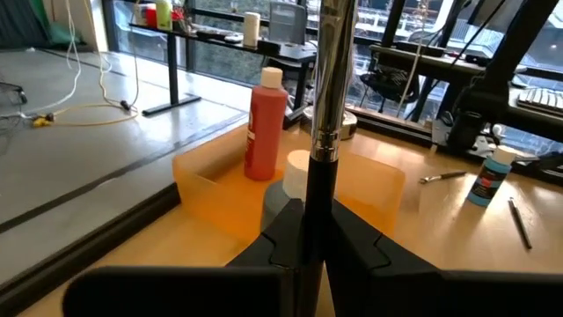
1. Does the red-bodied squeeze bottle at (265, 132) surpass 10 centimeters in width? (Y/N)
N
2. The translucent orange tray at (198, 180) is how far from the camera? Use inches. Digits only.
12.4
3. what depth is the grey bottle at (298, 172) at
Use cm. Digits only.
16.5
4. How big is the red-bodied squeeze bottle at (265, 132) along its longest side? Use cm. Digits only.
16.6
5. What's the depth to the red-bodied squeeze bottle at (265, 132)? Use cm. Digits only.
40.2
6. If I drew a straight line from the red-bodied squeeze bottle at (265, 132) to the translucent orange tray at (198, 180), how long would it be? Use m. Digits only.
0.127
